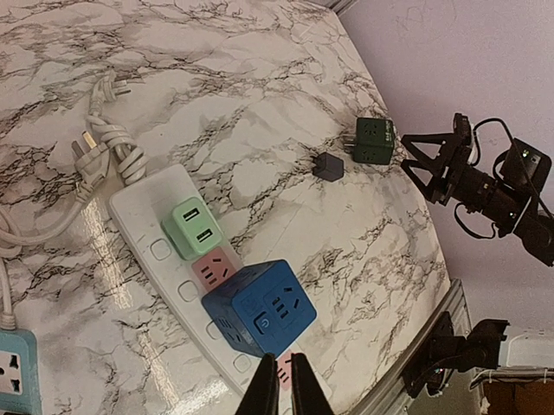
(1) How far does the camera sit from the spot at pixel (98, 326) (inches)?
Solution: It's roughly 8.0 in from the lens.
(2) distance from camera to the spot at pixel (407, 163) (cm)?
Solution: 46.9 cm from the camera.
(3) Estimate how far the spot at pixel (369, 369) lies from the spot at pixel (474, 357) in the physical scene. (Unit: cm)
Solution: Best guess: 18.2 cm.
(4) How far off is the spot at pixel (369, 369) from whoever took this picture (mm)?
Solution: It's about 367 mm away.
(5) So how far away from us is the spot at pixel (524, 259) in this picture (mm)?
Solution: It's about 474 mm away.
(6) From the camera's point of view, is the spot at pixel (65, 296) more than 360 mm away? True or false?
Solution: false
